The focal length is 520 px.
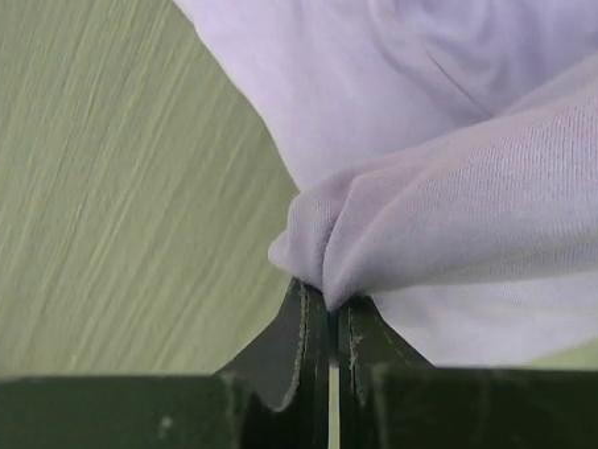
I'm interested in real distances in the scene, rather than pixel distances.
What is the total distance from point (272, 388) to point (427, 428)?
0.043m

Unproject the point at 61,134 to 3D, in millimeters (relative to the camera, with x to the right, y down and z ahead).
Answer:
(-149, -57, 339)

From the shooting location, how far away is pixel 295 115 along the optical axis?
25.5cm

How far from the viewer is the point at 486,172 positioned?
0.120m

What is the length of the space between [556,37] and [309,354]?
0.193 meters

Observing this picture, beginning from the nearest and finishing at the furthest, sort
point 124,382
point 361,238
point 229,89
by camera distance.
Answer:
point 124,382
point 361,238
point 229,89

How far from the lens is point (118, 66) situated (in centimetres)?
31.2

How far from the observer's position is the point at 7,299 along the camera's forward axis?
1.271 ft

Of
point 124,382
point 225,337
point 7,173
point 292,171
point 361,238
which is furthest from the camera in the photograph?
point 7,173

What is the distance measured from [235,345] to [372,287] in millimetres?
193

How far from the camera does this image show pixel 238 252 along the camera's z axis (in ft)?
0.979

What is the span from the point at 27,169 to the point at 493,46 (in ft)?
0.987

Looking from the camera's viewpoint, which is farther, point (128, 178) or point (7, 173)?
point (7, 173)

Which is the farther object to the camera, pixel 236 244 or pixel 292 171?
pixel 236 244

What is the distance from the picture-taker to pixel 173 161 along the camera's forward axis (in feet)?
1.006

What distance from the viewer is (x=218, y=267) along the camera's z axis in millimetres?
306

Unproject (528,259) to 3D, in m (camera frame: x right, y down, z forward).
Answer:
(0.061, 0.009, 0.133)

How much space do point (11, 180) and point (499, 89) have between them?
31.8 cm

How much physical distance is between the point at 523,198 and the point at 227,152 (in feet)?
0.646

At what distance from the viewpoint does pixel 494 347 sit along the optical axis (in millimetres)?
227

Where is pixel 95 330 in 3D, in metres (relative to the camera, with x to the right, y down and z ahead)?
(-0.135, 0.071, 0.356)

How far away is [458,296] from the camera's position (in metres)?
0.213
